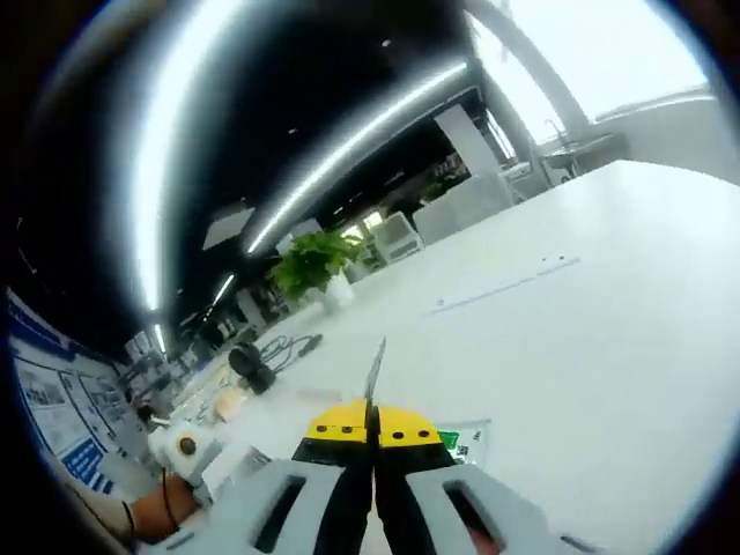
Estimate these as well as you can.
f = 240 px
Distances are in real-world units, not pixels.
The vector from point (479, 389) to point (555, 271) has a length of 0.22 metres.
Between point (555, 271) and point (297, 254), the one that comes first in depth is point (555, 271).
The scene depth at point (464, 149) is 3.91 metres.
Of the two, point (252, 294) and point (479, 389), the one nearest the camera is point (479, 389).
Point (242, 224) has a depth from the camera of 3.66 metres.
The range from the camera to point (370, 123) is 3.19 metres.
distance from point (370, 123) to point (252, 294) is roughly 4.26 metres
